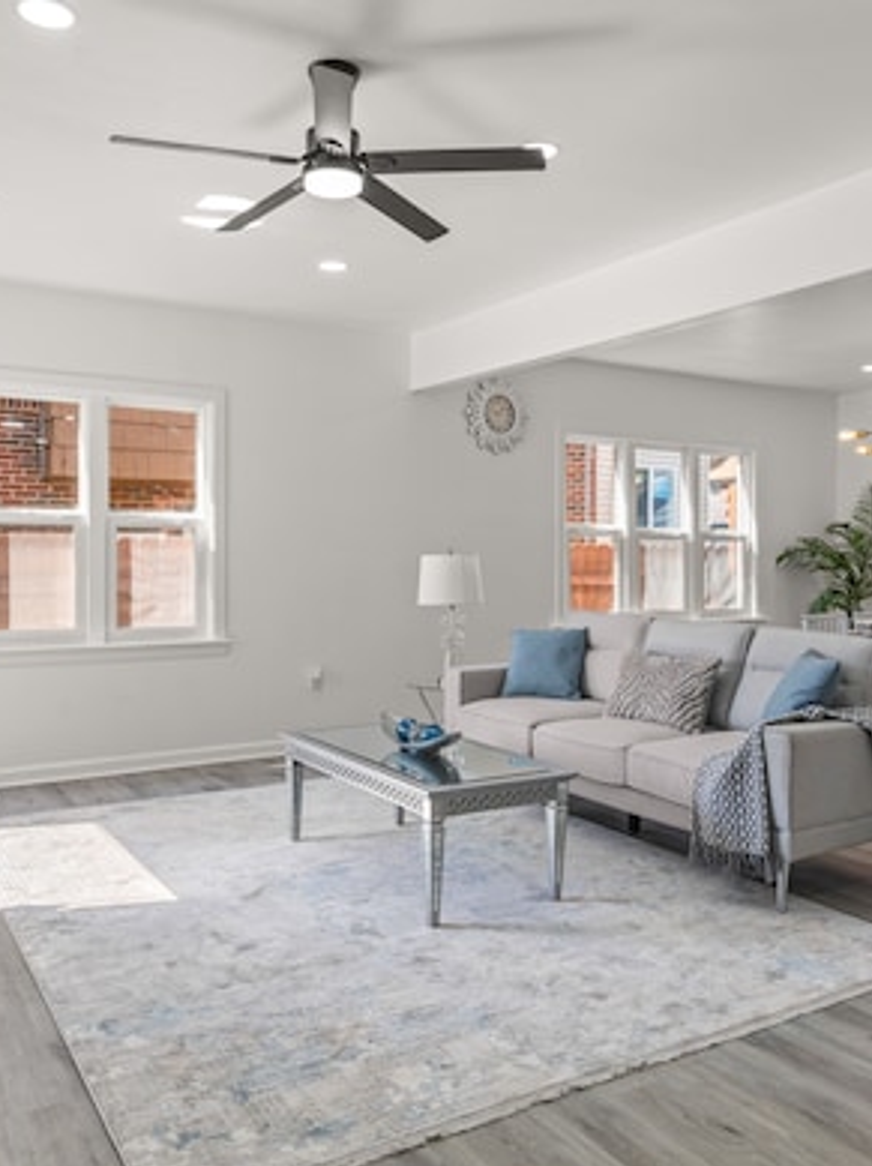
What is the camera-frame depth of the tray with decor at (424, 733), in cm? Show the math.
Edge pixels: (380, 721), (459, 737)
True size across the line of sight ≈ 30.3 cm
Apparent size = sqrt((459 - 380)^2 + (737 - 721)^2) = 81 px
Focal length ≈ 1040 px
Distance = focal length * true size / apparent size = 1040 * 30.3 / 81 = 389.0 cm
